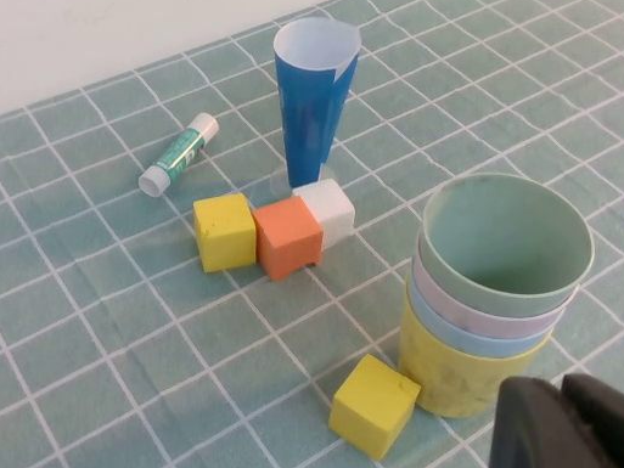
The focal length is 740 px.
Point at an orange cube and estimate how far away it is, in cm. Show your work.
Position in the image: (290, 236)
Edge pixels: (275, 203), (299, 268)
Apparent size = sqrt((299 - 275)^2 + (268 - 203)^2) = 69 px
Actual size: about 4.6 cm
Distance from the camera = focal length * actual size / apparent size = 740 * 4.6 / 69 = 49.3 cm
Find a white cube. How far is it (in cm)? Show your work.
Position in the image: (331, 206)
Edge pixels: (314, 182), (344, 238)
Apparent size = sqrt((344 - 314)^2 + (238 - 182)^2) = 64 px
Actual size: about 4.4 cm
Distance from the camera = focal length * actual size / apparent size = 740 * 4.4 / 64 = 50.9 cm
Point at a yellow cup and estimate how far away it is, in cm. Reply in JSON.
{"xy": [460, 382], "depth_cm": 37.9}
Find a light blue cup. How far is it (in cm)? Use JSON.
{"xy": [471, 344], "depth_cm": 35.0}
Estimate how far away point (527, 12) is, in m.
0.72
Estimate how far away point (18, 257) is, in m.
0.49
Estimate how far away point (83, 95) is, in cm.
61.0
